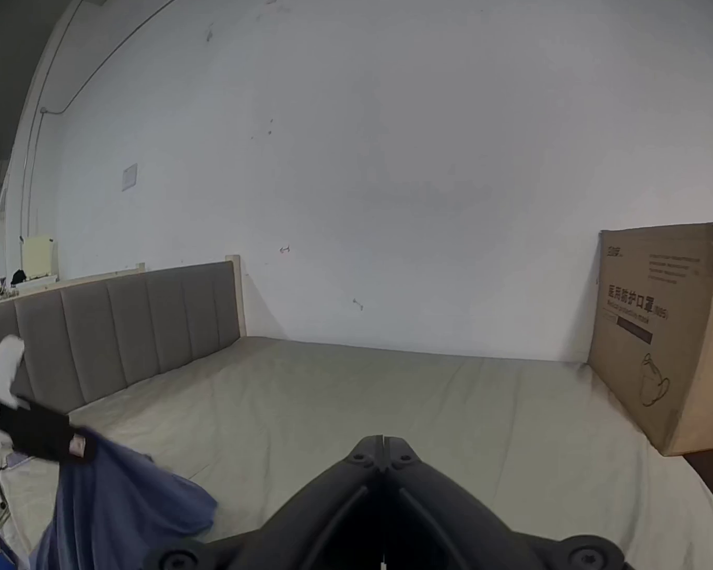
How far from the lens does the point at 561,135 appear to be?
2.730 feet

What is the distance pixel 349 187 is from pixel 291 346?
682mm

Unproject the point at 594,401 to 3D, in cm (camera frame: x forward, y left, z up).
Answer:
(59.5, -65.4, -30.6)

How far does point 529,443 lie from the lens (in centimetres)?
48.2

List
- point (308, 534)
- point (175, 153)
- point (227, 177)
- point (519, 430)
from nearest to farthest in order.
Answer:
point (308, 534), point (519, 430), point (227, 177), point (175, 153)

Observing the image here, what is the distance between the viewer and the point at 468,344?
105.0 cm

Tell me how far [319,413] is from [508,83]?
1285 mm

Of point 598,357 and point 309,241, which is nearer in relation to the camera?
point 598,357

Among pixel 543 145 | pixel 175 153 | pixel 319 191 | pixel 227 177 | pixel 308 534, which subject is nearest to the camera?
pixel 308 534

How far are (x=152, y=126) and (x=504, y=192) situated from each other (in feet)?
6.951

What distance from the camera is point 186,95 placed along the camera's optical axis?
1.403 meters

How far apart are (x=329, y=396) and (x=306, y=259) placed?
0.649m

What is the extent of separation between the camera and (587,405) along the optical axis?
0.583m

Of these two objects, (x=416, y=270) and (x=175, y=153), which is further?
(x=175, y=153)

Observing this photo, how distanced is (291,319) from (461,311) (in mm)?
725

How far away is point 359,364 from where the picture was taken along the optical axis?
38.86 inches

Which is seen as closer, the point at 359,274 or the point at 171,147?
the point at 359,274

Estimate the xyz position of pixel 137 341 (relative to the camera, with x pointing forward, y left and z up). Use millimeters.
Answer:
(819, 742, -168)

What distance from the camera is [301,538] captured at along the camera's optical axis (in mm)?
50

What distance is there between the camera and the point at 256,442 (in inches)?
21.25

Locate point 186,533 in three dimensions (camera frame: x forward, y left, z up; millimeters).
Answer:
(274, 253, -339)

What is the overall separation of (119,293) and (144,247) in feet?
3.585

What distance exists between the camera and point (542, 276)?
0.930m
